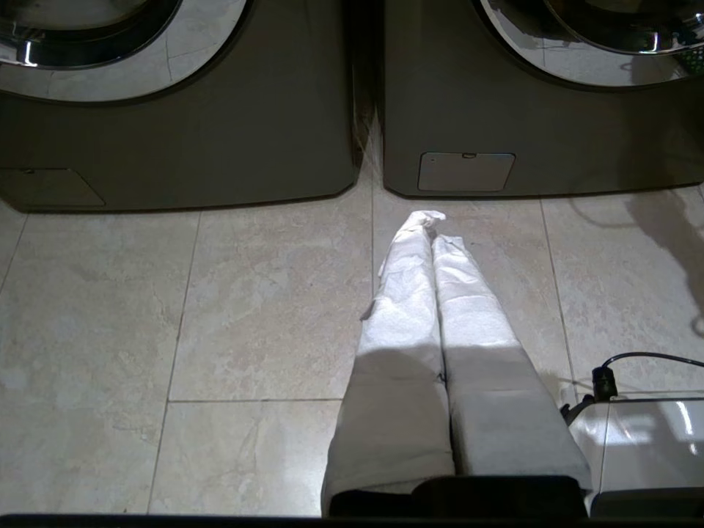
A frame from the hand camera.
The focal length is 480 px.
> Estimate the distance between the camera and the surface at (210,83). (in centimeters)
70.6 cm
> depth of the surface at (136,178)
(in centimeters)
90.9 cm
> How far into the scene is the surface at (680,114), counting from the camera (centimeters)?
74.0 cm
> distance from camera to the surface at (504,254) (centimeters)?
91.6 cm
> Is the surface at (548,260) nearer than 40 cm to the camera or not? Yes or no?
No
> Camera-to-surface at (187,243) range (centimeters)?
99.2 cm
